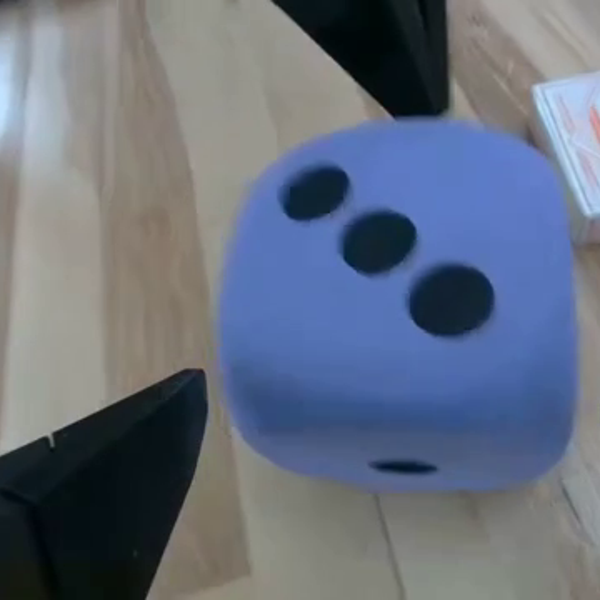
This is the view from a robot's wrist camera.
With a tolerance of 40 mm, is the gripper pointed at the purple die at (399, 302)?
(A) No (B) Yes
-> B
